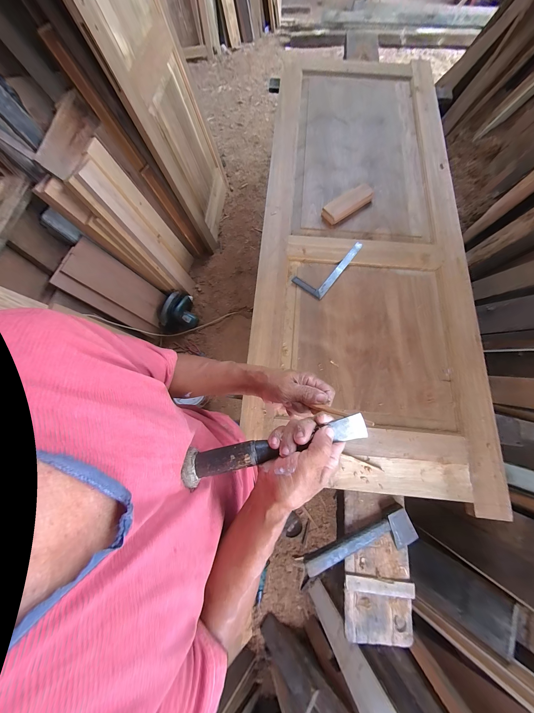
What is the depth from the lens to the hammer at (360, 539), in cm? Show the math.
Edges: (305, 575), (412, 522)
True span across the line of sight ≈ 34.2 cm
Span in the image = √((412 - 305)² + (575 - 522)²) = 119 px
Focal length ≈ 230 px
Depth = focal length × true span / span in the image = 230 × 34.2 / 119 = 66.1 cm
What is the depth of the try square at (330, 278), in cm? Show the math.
Edges: (291, 282), (362, 244)
True span across the line of sight ≈ 31.1 cm
Span in the image = √((362 - 291)² + (282 - 244)²) = 81 px
Depth = focal length × true span / span in the image = 230 × 31.1 / 81 = 88.3 cm
